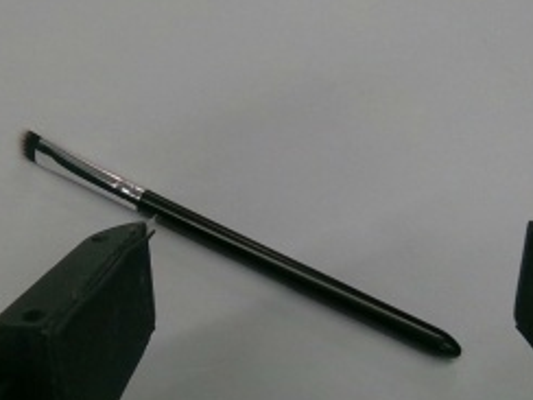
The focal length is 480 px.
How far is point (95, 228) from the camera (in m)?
0.15
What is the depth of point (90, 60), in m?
0.18
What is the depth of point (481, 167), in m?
0.17
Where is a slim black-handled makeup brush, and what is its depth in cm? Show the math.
Position in the image: (46, 154)
Opposite edges: (25, 144), (460, 353)
Apparent size = sqrt((460 - 25)^2 + (353 - 144)^2) = 483 px
True size ≈ 15.3 cm
Depth = focal length * true size / apparent size = 480 * 15.3 / 483 = 15.2 cm
